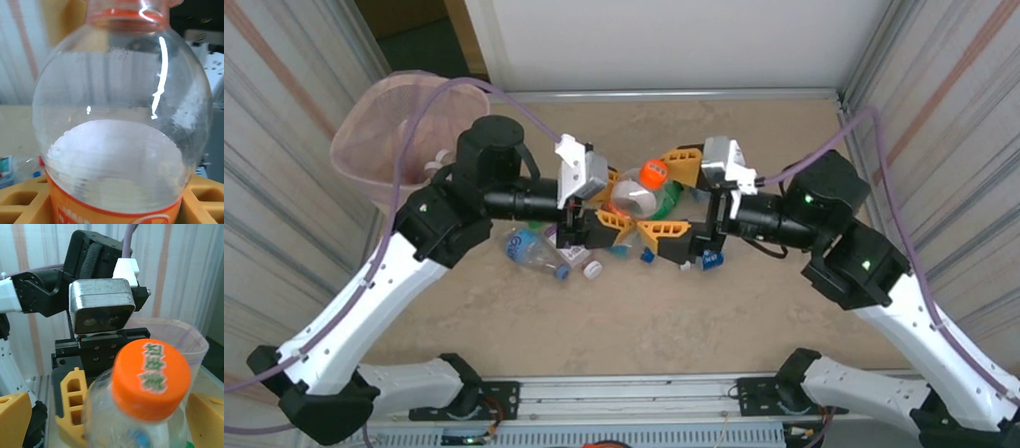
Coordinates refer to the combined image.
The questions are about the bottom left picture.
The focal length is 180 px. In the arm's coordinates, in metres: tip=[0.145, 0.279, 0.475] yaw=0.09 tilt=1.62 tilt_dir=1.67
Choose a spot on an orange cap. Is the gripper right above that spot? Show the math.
Orange cap: at (151, 378)
Where the gripper would land: (108, 401)
Offset right in the image ≈ 0.016 m
Offset up in the image ≈ -0.015 m, after correcting for the viewing angle (in raw pixels, the point is above the landing spot)
Image right, in the arm's axes = (cos(yaw), sin(yaw)) = (cos(0.09), sin(0.09)) = (0.996, 0.090)
Image up, in the arm's axes = (-sin(yaw), cos(yaw)) = (-0.090, 0.996)
Move = offset right × image right + offset up × image up = 0.016 × (0.996, 0.090) + (-0.015) × (-0.090, 0.996) = (0.017, -0.013) m
Target = tip + move = (0.145, 0.279) + (0.017, -0.013) = (0.162, 0.266) m
Distance to move = √(0.017² + (-0.013)²) = 0.021 m
Lined up (within 0.02 m)? 0.021 ≥ 0.02, so no
